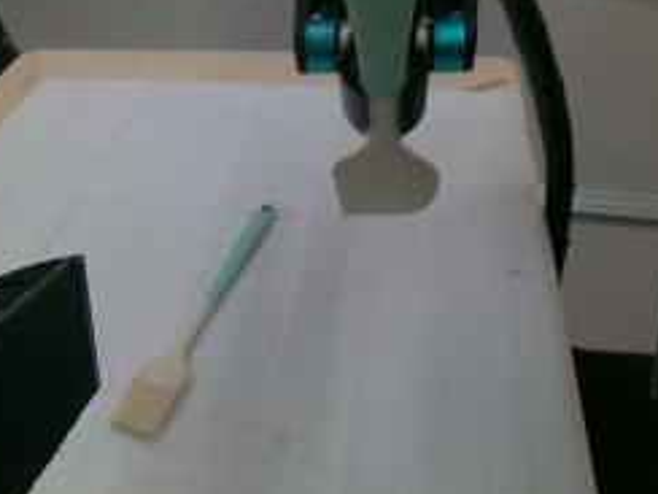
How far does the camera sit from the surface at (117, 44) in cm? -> 198.9cm
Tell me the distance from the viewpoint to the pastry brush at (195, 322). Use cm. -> 38.5cm
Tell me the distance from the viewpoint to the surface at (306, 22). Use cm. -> 18.4cm
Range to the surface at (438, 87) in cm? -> 59.7cm
